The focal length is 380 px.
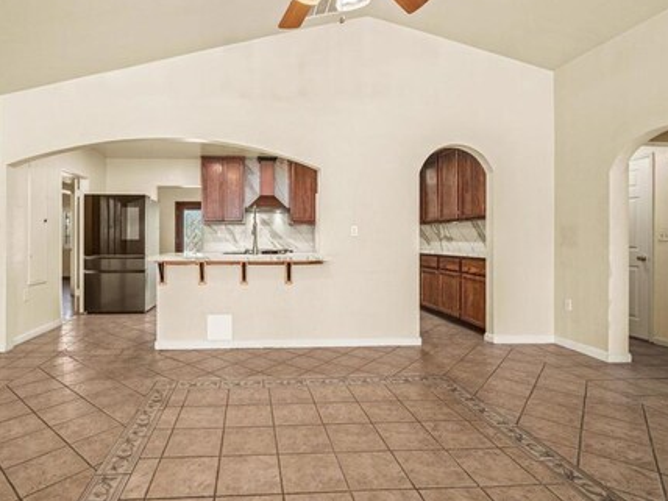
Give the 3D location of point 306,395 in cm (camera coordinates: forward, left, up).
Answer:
(300, 24, -112)

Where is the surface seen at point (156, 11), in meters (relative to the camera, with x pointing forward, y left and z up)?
(3.08, 1.56, 2.09)

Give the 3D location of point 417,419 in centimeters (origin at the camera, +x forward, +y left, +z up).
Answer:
(273, -52, -113)

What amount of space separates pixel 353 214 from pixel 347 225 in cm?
14

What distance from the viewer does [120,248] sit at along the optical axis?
5774mm

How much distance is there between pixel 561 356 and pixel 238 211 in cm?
445

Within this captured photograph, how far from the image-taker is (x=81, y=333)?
4.56 m

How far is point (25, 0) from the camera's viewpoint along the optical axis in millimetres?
2406

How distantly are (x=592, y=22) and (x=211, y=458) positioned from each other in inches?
190

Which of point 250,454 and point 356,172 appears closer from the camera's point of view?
point 250,454

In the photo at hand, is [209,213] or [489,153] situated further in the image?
[209,213]

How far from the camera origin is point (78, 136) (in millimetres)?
3693

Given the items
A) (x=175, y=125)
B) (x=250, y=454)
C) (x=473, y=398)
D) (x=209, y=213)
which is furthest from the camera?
(x=209, y=213)

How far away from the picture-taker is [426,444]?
2.40 meters

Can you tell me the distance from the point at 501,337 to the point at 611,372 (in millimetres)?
1030

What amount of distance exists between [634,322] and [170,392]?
5425 mm

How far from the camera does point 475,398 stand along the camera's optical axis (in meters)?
3.13

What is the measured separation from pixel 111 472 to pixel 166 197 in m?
7.68

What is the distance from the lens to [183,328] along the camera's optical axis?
13.3 ft

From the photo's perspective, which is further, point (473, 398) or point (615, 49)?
point (615, 49)

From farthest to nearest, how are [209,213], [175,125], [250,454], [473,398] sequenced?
[209,213]
[175,125]
[473,398]
[250,454]

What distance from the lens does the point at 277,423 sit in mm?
2513

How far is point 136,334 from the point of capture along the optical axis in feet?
15.0
